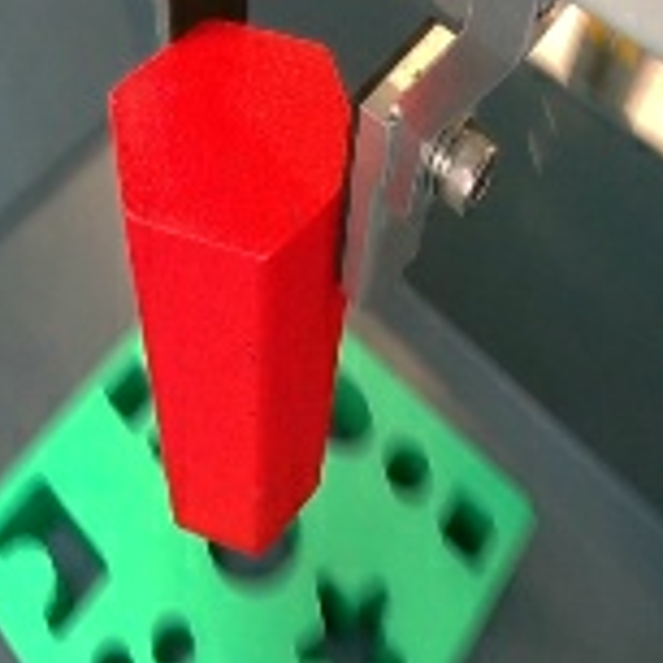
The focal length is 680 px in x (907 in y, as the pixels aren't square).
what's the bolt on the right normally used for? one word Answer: fastening
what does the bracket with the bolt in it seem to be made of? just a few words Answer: shiny silver metal
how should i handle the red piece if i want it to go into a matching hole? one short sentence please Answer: keep it upright and turn it so its sides line up with the hole before pushing it down.
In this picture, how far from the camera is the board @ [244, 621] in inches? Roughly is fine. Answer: Its depth is about 13 in.
